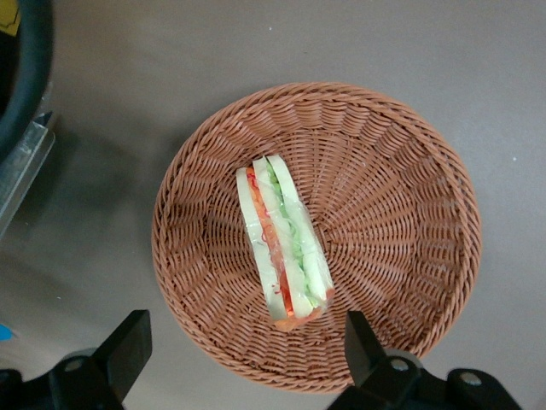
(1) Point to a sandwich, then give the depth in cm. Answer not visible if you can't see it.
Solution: x=285, y=251, 25.1 centimetres
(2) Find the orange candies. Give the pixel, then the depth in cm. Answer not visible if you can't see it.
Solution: not visible
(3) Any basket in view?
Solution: Yes
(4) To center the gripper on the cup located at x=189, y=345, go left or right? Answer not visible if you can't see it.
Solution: not visible
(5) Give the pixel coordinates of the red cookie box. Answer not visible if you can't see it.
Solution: not visible
